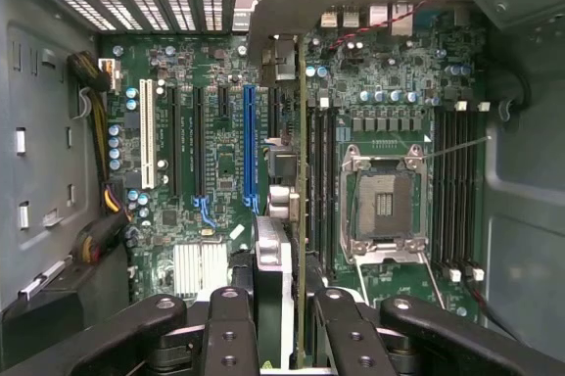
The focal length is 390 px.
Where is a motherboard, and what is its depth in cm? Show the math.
Position in the image: (198, 119)
Edge pixels: (109, 163), (482, 166)
Size in the image = √((482 − 109)² + (166 − 163)²) = 373 px
True size ≈ 31.7 cm
Distance from the camera = focal length × true size ÷ size in the image = 390 × 31.7 ÷ 373 = 33.1 cm
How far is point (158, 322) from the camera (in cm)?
9.2
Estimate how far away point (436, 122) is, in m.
0.329
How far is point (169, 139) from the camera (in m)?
0.315
